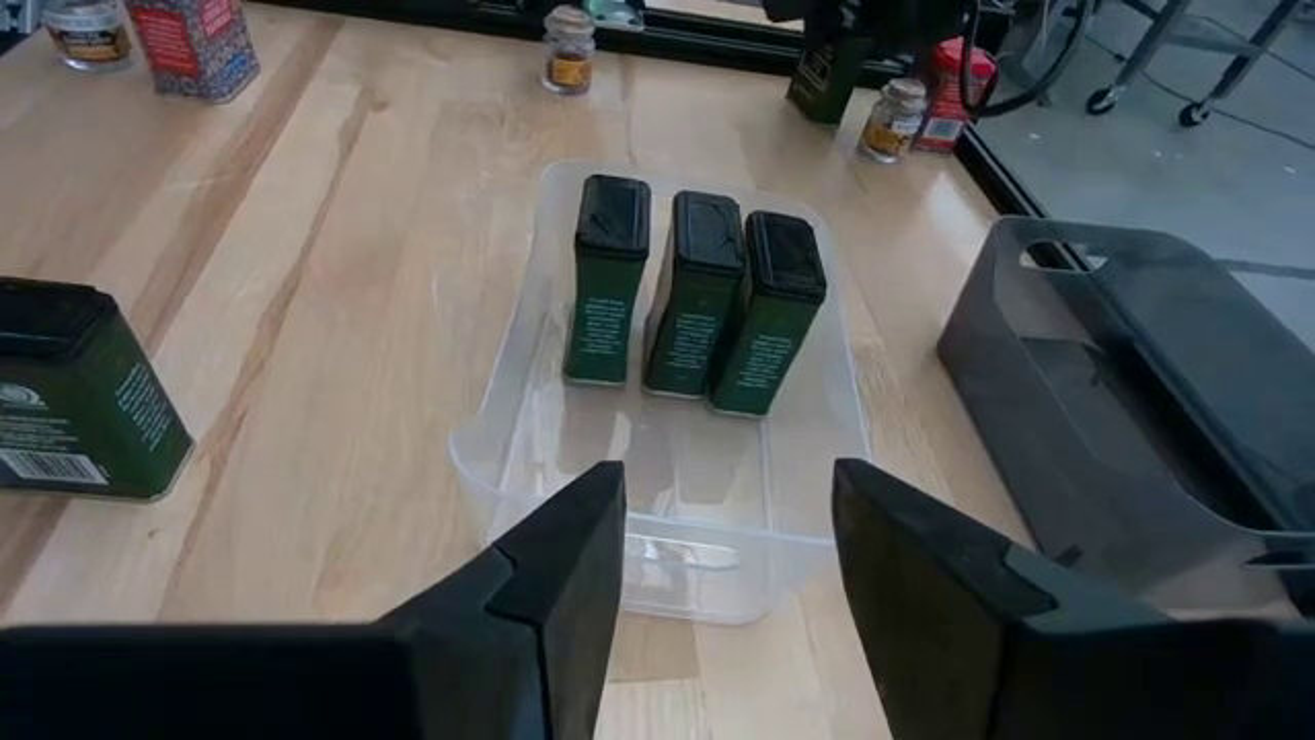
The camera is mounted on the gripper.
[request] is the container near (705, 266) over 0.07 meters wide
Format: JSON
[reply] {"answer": false}
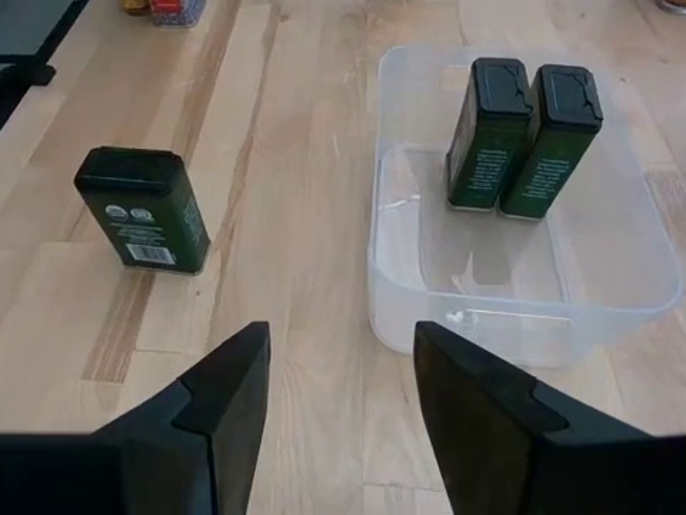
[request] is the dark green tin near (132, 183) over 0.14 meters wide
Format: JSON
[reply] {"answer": false}
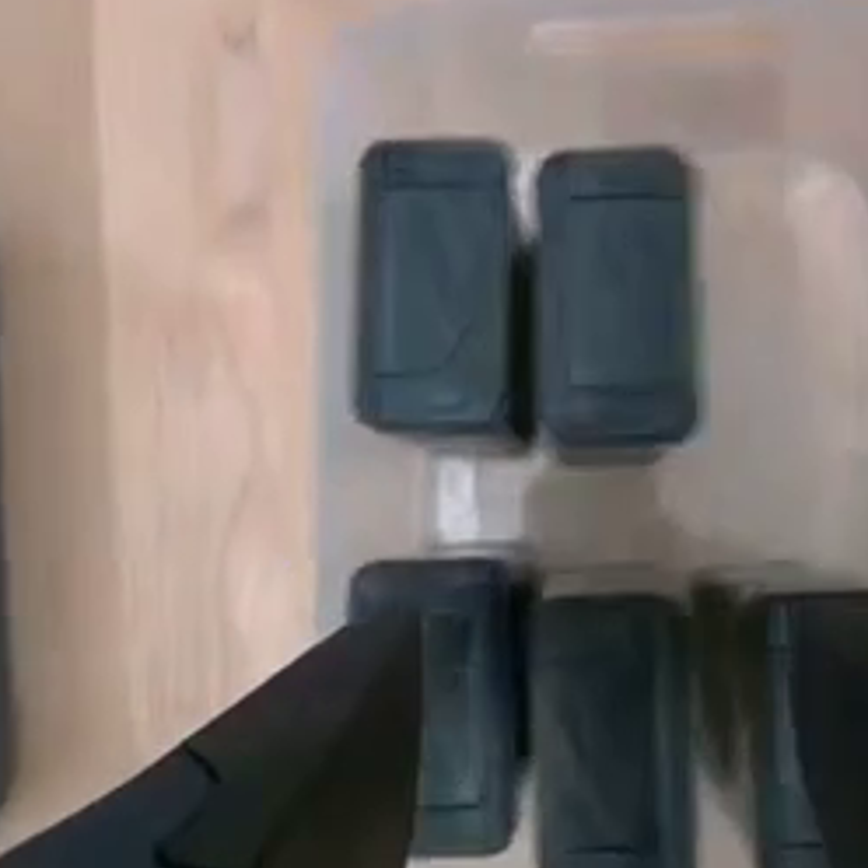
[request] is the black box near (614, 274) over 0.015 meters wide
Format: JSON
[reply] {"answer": true}
